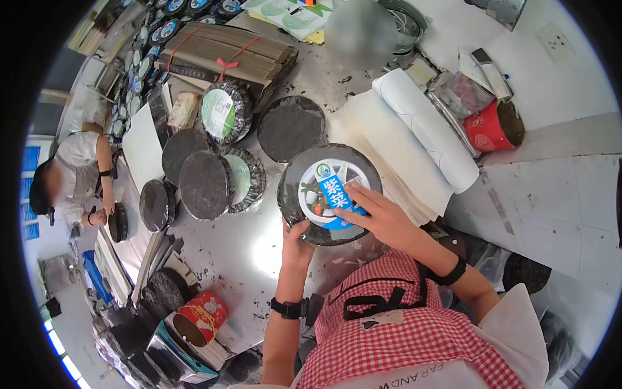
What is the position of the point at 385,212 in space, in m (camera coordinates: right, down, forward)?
(0.130, 0.031, 0.334)

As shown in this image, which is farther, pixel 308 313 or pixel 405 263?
pixel 405 263

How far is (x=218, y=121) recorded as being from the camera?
0.54 m

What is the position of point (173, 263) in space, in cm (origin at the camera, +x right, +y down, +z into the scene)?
(-61.1, 29.0, 69.2)

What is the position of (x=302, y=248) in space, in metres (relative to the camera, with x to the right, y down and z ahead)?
(-0.018, 0.104, 0.384)

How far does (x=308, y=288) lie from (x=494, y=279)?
0.78 metres

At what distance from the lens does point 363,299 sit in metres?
0.33

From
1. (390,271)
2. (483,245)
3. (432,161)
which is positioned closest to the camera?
(390,271)

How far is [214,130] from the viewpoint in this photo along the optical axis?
56.8 centimetres

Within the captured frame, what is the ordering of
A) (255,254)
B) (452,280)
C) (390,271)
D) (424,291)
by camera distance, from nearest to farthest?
(452,280), (424,291), (390,271), (255,254)

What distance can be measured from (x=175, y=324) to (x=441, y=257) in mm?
901

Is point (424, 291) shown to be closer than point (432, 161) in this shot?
Yes

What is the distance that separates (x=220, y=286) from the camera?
663 millimetres

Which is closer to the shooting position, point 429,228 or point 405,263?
point 405,263

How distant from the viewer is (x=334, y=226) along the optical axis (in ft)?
1.15

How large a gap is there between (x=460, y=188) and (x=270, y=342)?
0.66 metres

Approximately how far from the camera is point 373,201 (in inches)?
13.55

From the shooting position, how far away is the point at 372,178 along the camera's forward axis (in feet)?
1.27

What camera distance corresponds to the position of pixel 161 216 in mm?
603

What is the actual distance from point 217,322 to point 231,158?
588 mm

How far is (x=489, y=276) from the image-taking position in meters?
0.54

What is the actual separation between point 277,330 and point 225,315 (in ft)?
1.55

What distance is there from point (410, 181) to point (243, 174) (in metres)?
0.48
